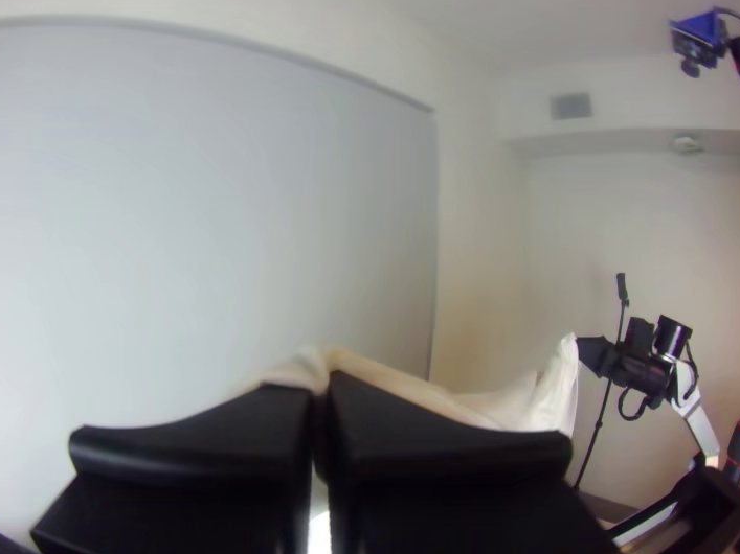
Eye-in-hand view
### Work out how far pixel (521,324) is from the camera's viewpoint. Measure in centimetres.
Approx. 187.1 centimetres

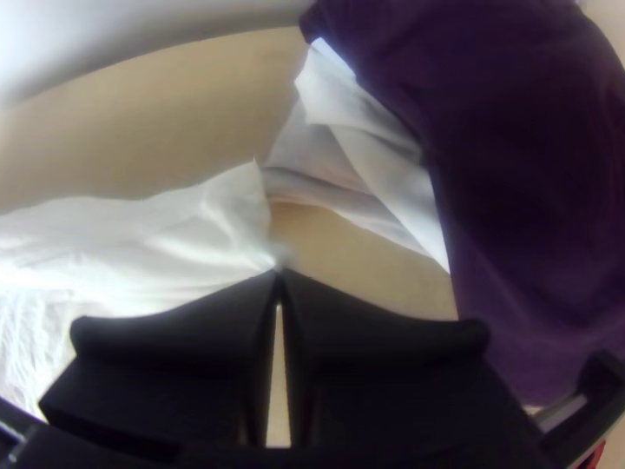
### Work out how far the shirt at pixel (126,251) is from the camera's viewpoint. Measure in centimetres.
Approx. 21.0 centimetres

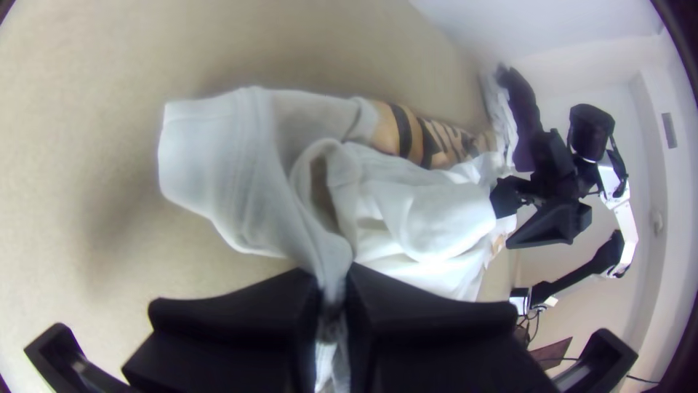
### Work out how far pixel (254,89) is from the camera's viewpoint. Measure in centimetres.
Approx. 11.0 centimetres

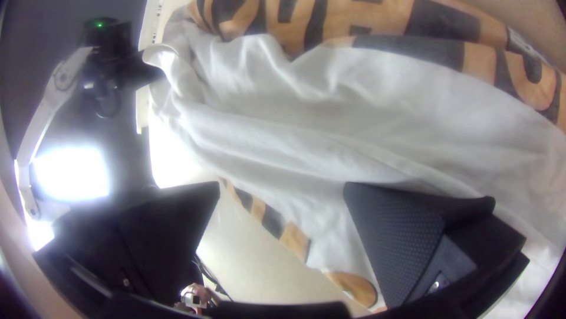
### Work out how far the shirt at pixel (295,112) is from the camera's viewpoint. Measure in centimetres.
Approx. 10.0 centimetres

